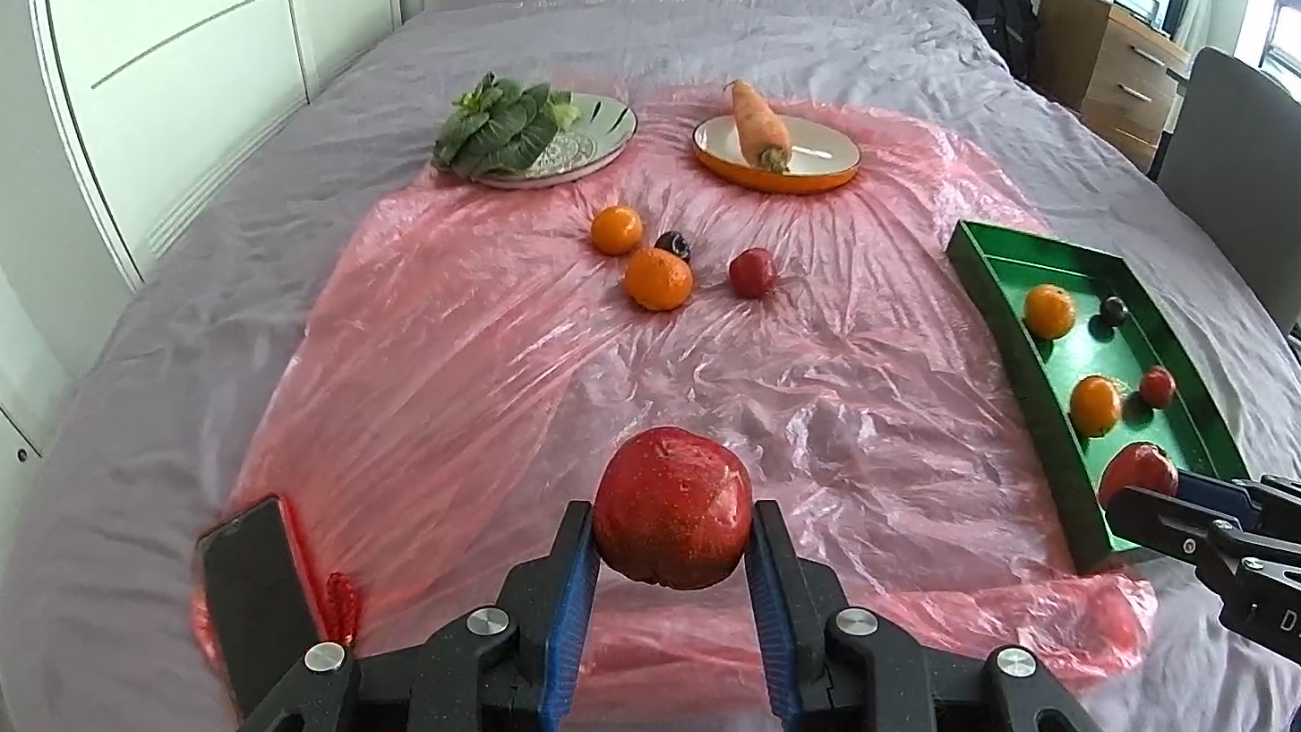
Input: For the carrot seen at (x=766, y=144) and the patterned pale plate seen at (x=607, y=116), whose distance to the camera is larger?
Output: the patterned pale plate
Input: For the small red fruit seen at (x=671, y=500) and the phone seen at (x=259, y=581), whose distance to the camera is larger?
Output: the phone
